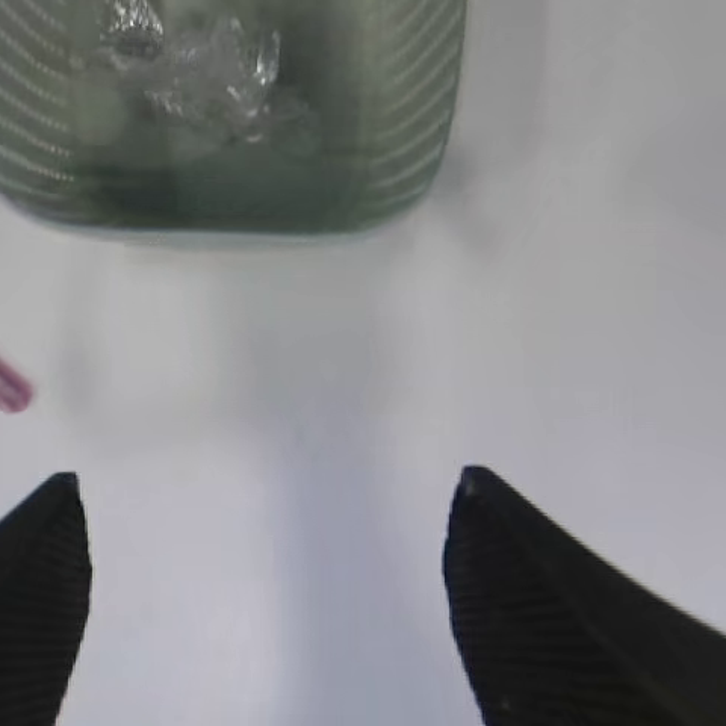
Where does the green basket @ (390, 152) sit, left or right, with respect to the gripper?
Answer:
Right.
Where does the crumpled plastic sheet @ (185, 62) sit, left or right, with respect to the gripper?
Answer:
Left.
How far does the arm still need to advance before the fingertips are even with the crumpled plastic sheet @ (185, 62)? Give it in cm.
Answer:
23.2 centimetres.
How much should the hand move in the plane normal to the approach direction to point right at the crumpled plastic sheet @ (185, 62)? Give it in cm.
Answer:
Left 2.9 centimetres, up 4.8 centimetres.
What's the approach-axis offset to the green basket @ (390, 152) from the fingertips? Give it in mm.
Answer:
184 millimetres.
